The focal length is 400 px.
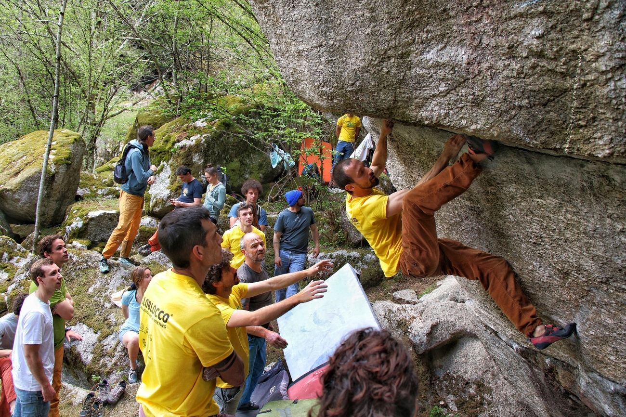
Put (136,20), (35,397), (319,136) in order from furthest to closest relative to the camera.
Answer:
(136,20), (319,136), (35,397)

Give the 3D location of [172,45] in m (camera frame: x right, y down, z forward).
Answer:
(-4.13, -4.79, 11.83)

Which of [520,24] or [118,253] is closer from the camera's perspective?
[520,24]

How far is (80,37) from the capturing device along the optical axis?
1295cm

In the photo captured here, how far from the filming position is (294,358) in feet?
16.7

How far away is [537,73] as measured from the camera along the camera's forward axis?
6.82 feet

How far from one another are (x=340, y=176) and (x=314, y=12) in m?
1.33

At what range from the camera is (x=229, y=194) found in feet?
32.9

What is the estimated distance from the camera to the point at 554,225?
2.79m

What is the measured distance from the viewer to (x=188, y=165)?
10250mm

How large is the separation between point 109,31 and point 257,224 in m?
10.3

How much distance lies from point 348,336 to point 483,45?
5.61 feet

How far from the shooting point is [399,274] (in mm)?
8625

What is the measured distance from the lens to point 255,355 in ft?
14.4

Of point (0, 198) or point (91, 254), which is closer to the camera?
point (91, 254)

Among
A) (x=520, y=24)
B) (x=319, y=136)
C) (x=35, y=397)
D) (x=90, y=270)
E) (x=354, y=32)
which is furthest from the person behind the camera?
(x=319, y=136)

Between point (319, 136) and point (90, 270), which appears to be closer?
point (90, 270)

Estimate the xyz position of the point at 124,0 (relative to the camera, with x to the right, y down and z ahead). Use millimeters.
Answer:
(-5404, -5971, 11594)

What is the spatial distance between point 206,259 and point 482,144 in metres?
1.99

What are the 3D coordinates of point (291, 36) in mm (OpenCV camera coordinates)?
(-162, -1273, 2982)

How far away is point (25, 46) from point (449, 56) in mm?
15123

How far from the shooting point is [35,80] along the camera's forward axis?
14.1m

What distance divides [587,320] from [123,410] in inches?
195
